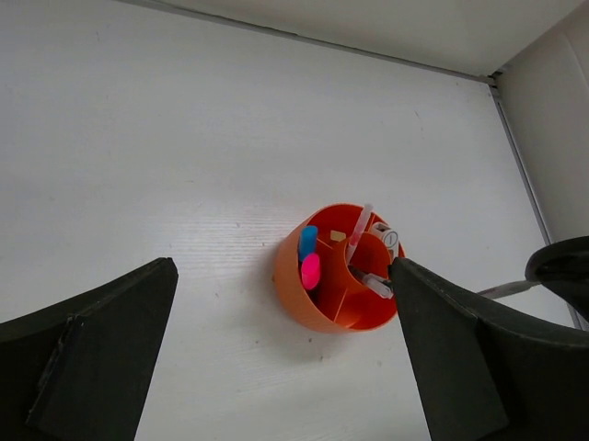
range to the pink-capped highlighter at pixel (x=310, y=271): 36.2 cm
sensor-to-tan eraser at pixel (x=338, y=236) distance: 41.8 cm
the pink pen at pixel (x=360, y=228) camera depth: 36.7 cm
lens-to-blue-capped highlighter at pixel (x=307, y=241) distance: 37.4 cm
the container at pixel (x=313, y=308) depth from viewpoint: 37.3 cm
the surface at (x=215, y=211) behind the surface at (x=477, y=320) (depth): 37.9 cm
